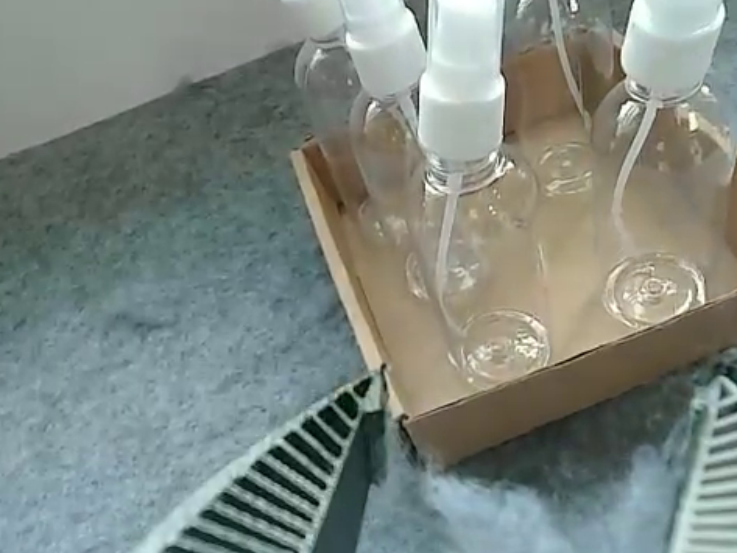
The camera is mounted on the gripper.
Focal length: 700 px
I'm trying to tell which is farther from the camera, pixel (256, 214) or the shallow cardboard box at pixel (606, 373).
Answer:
pixel (256, 214)
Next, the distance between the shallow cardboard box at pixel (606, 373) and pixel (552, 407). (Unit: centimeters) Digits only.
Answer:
2.2
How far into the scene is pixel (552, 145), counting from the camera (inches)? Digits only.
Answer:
12.9
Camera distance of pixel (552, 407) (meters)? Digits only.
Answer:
0.235
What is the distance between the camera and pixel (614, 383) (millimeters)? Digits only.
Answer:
235
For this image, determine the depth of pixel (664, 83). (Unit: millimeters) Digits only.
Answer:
189
